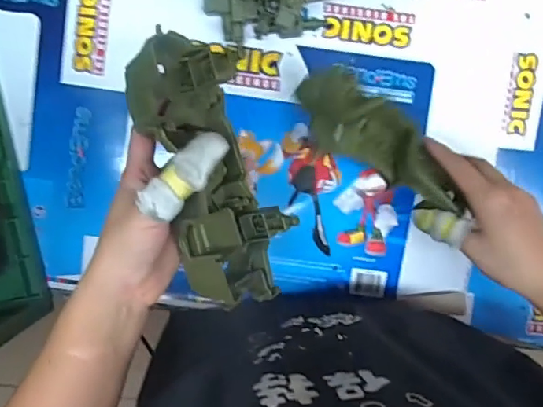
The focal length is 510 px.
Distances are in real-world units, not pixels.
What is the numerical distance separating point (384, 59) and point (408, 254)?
0.197 metres

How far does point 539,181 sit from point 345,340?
0.944ft

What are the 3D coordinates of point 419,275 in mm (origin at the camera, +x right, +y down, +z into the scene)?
(151, 73, 518)

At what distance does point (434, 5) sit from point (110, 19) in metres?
0.304

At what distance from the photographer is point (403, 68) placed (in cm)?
48.5

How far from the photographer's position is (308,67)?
48.4 cm

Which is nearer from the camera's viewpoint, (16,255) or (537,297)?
(537,297)

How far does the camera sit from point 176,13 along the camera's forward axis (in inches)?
18.86

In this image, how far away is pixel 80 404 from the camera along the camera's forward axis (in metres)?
0.299

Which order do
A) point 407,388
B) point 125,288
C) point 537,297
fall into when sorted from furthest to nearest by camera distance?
point 537,297 → point 125,288 → point 407,388

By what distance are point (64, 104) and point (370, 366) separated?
0.374 meters

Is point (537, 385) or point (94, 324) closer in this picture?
point (94, 324)

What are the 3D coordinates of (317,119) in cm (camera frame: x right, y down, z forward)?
(4.0, -7.3, 44.0)

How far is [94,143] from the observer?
499 mm

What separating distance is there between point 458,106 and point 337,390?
1.030 feet

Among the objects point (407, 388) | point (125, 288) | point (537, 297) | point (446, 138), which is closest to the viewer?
point (407, 388)

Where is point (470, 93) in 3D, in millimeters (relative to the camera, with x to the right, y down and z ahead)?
(187, -104, 479)

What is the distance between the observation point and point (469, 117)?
48.0 cm

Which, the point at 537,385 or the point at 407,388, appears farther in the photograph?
the point at 537,385

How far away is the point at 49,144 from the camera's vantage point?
49.8 centimetres

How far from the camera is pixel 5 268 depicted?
49.8cm

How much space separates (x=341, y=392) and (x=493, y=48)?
362 mm

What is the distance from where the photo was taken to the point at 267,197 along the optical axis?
49.8 centimetres
